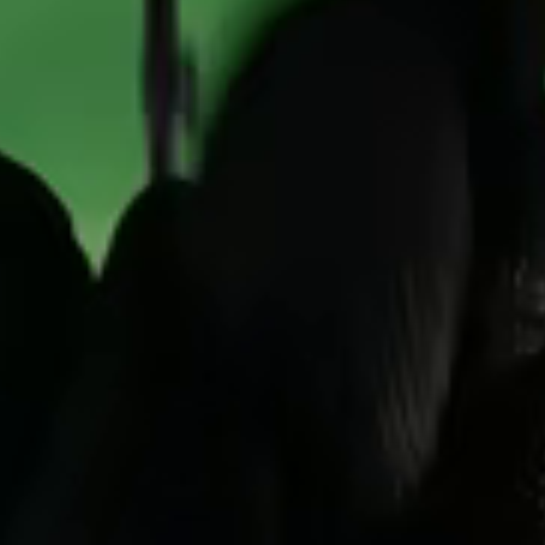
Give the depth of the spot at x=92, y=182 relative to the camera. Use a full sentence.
Along the camera's viewing axis, the spot at x=92, y=182 is 1.25 m out.
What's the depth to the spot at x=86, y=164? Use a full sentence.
The distance between the lens and the spot at x=86, y=164 is 1.25 m.
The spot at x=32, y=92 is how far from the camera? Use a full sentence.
The z-distance from the camera to the spot at x=32, y=92 is 1.22 m.
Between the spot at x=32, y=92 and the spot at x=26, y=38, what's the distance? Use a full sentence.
The spot at x=32, y=92 and the spot at x=26, y=38 are 0.05 m apart.
